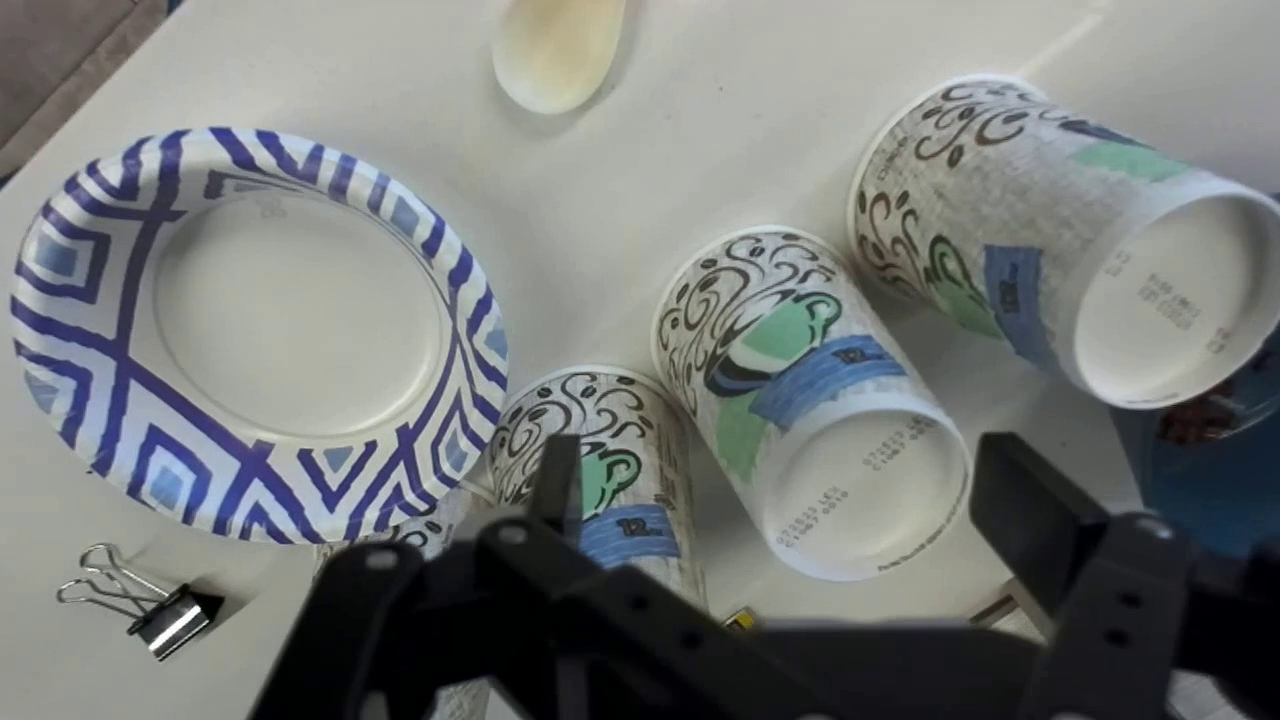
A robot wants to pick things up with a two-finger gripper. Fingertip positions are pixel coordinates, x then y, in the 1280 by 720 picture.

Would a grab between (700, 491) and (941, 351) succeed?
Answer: Yes

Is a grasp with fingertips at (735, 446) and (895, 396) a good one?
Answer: No

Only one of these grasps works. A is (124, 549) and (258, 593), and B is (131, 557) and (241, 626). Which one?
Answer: B

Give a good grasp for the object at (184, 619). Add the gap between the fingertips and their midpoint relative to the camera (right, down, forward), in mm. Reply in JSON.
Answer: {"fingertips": [[106, 585], [238, 626]], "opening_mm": 55, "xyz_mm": [-207, 106, 323]}

